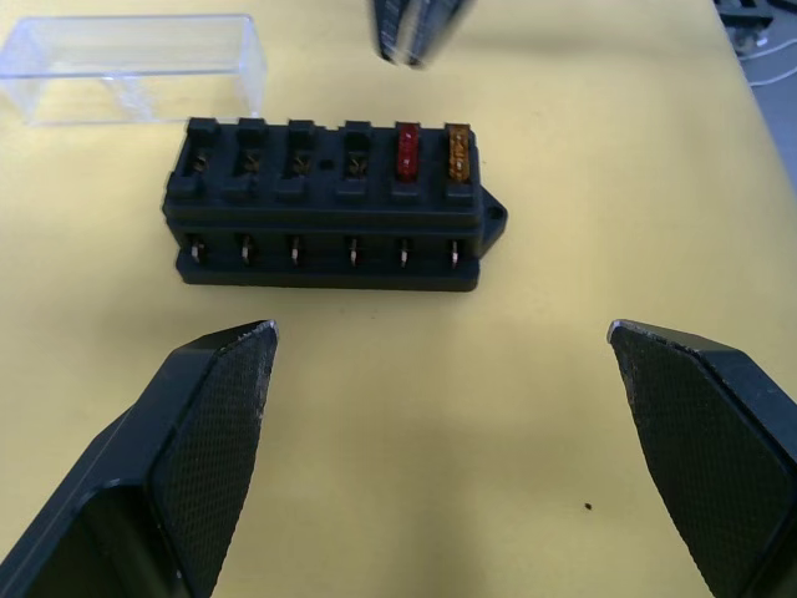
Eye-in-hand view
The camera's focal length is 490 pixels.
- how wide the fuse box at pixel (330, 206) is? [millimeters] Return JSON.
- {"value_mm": 48}
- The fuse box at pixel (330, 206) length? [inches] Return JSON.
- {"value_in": 4.0}
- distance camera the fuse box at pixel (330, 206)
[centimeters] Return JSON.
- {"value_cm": 13.5}
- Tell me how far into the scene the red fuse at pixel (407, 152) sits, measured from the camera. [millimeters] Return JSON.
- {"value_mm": 139}
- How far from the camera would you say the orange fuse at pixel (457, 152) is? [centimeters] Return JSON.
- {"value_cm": 13.8}
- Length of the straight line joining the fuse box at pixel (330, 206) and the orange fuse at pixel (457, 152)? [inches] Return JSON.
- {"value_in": 1.5}
